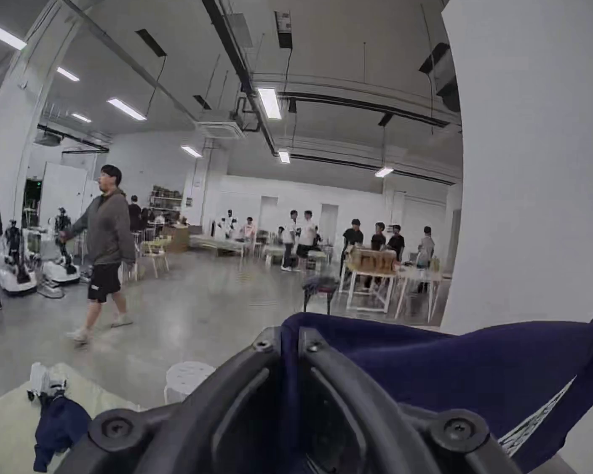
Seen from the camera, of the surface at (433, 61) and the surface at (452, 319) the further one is the surface at (433, 61).
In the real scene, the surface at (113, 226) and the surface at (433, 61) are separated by 6.03m, point to point.
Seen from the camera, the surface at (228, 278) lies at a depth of 4.83m.
